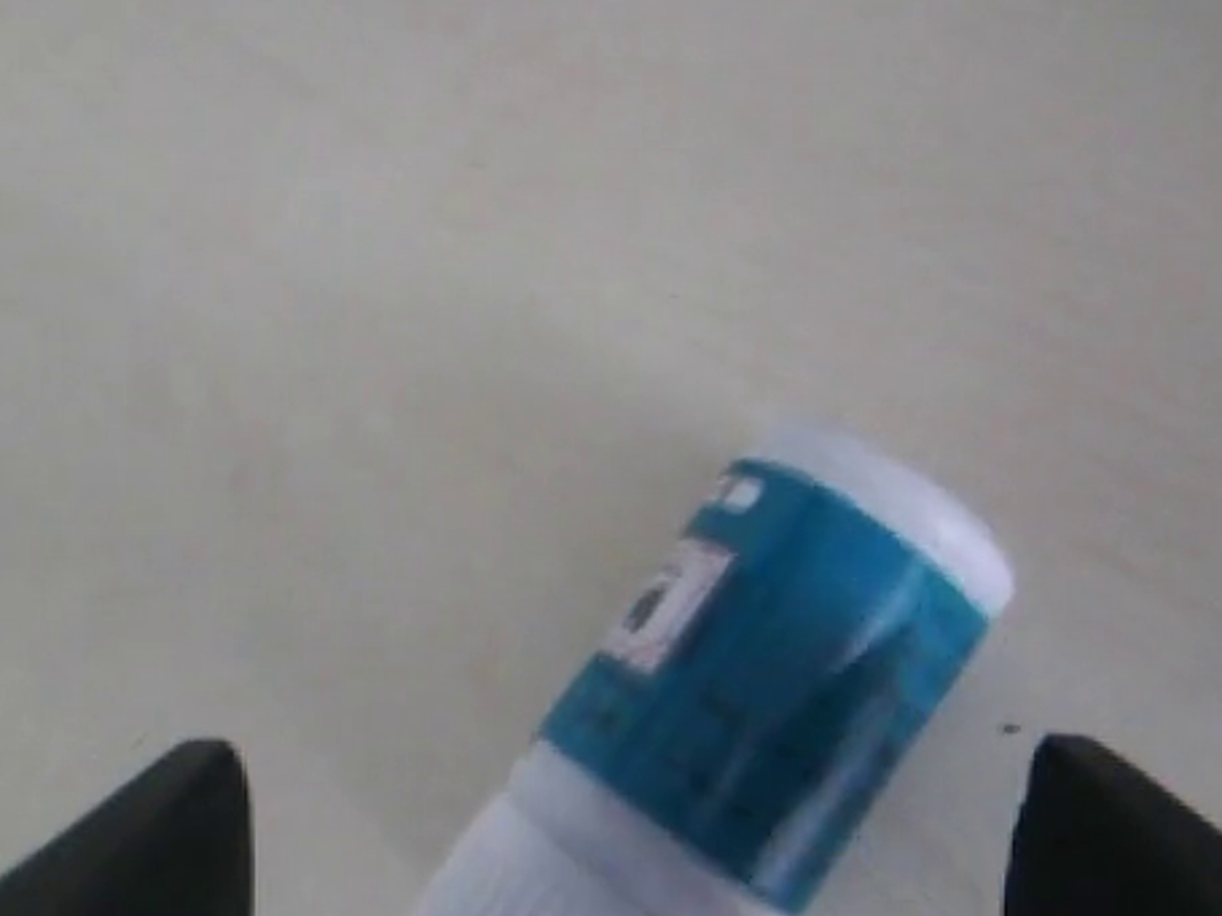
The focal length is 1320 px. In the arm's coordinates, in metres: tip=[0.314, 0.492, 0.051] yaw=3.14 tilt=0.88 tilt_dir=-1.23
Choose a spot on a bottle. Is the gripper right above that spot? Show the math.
Bottle: pixel (723, 756)
Where the gripper would land: (677, 857)
Gap right in the image: about 0.005 m
Gap up in the image: about 0.010 m
Image right, in the arm's axes = (cos(yaw), sin(yaw)) = (cos(3.14), sin(3.14)) = (-1.000, 0.002)
Image up, in the arm's axes = (-sin(yaw), cos(yaw)) = (-0.002, -1.000)
Move = gap right * image right + gap up * image up = 0.005 * (-1.000, 0.002) + 0.010 * (-0.002, -1.000) = (-0.005, -0.010) m
Target = tip + move = (0.314, 0.492) + (-0.005, -0.010) = (0.309, 0.482) m
Distance to move = sqrt((-0.005)^2 + (-0.010)^2) = 0.011 m
Lined up (within 0.02 m)? 0.011 < 0.02, so yes
